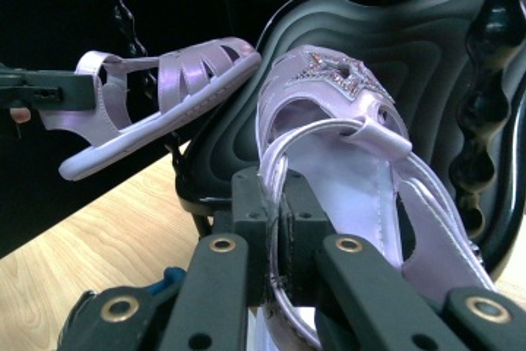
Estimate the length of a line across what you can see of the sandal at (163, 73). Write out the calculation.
Physical size ≈ 14.1 cm
Edges: (61, 128), (230, 38)
Apparent size = √((230 − 61)² + (128 − 38)²) = 191 px
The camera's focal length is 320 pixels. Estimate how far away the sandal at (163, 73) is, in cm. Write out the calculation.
Depth = focal length × physical size ÷ apparent size = 320 × 14.1 ÷ 191 = 23.6 cm
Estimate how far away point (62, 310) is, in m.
0.36
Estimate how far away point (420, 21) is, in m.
0.28
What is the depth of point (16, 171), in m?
0.93
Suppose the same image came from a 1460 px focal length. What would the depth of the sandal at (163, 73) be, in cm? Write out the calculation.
Depth = focal length × physical size ÷ apparent size = 1460 × 14.1 ÷ 191 = 107.8 cm
